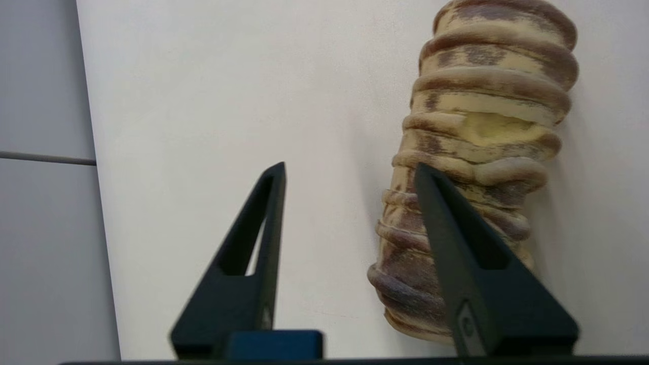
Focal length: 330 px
Work out whether the point at (147,279) or the point at (549,336) is the more distant one.
The point at (147,279).
Nearer to camera: the point at (238,96), or the point at (619,332)?
The point at (619,332).
Depth to the point at (74,282), please.
28.2cm.
From where this photo was taken, how far away is the point at (11,242)?
25.3cm.
